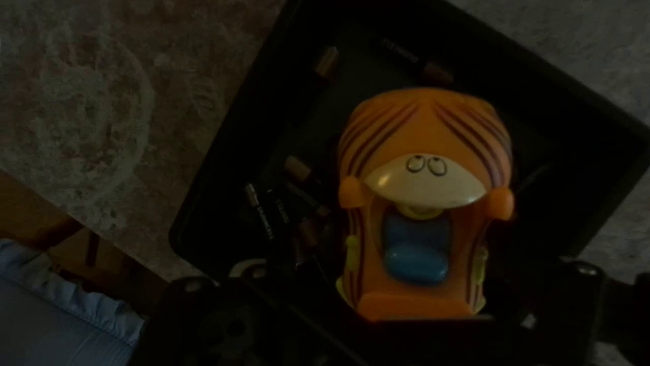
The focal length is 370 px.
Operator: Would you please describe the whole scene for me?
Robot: The photo is a dim view from above of a dark tray on a mottled grey-brown surface. An orange toy car with cartoon eyes on its windscreen sits in the tray, with several small cylindrical items scattered beside it. Part of a ruffled blue fabric item shows in the lower left corner, and dark gripper parts run along the bottom edge.
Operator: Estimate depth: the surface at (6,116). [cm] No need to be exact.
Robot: 26 centimeters
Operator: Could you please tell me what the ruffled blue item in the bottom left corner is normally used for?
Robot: It looks like a cushion, which is normally used to make a seat more comfortable.
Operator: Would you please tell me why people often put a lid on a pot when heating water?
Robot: A lid keeps the heat in, so the water boils sooner.
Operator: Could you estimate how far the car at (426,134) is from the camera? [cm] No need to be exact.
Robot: 16 centimeters
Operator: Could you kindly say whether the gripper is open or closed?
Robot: It appears to be open.
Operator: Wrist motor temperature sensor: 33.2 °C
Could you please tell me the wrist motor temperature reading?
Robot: 33.2 °C
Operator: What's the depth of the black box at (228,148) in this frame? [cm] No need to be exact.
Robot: 19 centimeters
